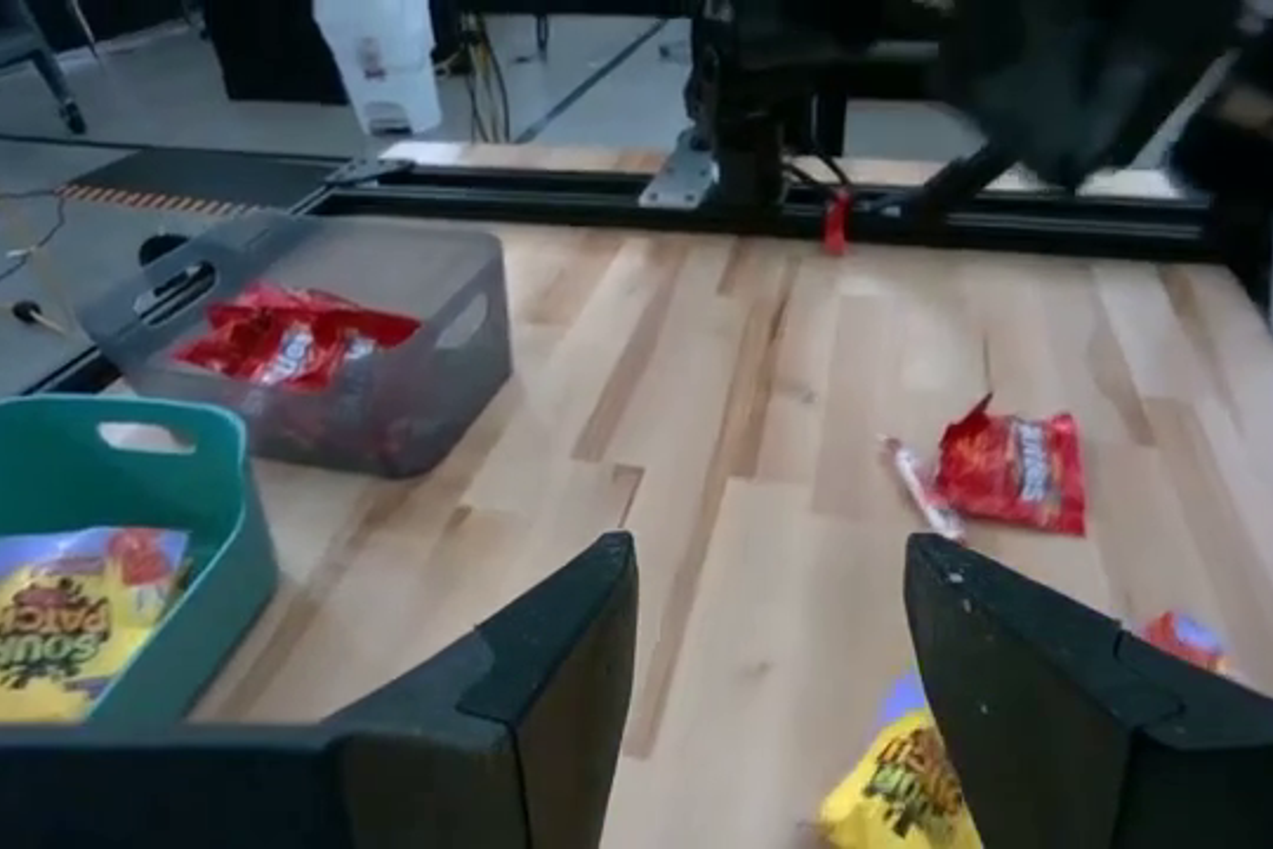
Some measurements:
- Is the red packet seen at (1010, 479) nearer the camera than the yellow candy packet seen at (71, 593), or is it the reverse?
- the yellow candy packet
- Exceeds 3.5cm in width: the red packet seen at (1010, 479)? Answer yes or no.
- yes
